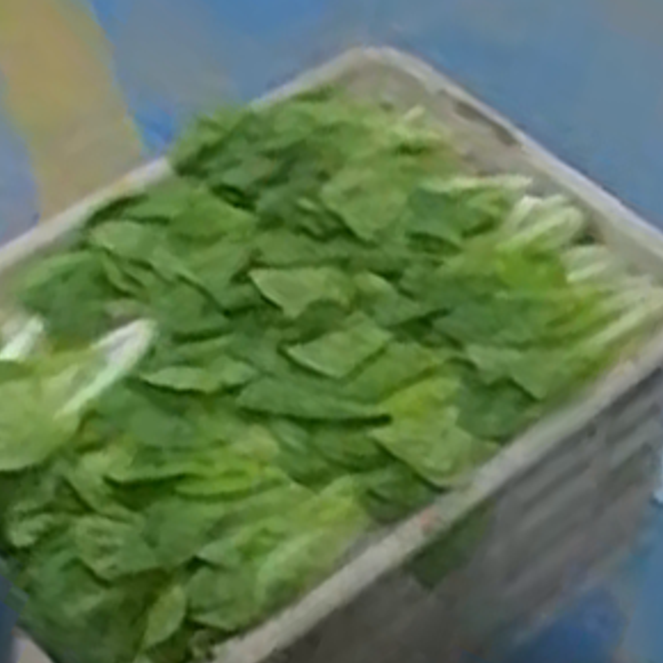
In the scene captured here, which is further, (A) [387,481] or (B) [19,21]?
(B) [19,21]

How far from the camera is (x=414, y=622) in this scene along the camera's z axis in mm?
1198

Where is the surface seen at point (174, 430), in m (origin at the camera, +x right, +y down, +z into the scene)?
(-0.107, 0.068, 1.113)

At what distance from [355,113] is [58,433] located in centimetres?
38.3

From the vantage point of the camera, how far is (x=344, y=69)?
1344 mm

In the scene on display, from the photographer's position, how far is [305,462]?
1123mm

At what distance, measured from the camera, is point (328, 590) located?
105.9 cm

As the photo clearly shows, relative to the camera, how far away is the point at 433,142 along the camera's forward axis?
132.4 centimetres

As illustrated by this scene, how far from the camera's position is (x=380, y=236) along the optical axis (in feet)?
4.025

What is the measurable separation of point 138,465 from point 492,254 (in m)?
0.307

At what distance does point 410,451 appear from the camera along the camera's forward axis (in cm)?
111.4

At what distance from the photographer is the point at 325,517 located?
1102 millimetres

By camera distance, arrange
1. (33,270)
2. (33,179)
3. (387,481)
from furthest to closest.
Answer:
(33,179) → (33,270) → (387,481)

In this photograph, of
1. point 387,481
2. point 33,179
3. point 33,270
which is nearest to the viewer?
point 387,481

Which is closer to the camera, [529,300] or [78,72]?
[529,300]

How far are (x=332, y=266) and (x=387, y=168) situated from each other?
9.7 cm

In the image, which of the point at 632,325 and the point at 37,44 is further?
the point at 37,44

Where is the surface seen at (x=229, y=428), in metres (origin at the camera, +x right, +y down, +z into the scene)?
(-0.071, 0.068, 1.136)

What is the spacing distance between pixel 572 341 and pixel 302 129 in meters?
0.279

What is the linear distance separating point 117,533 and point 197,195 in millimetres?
310

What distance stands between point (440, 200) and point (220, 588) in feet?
1.199

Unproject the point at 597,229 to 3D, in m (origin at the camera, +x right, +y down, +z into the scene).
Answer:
(0.206, -0.078, 1.274)

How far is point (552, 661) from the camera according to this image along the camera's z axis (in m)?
1.342
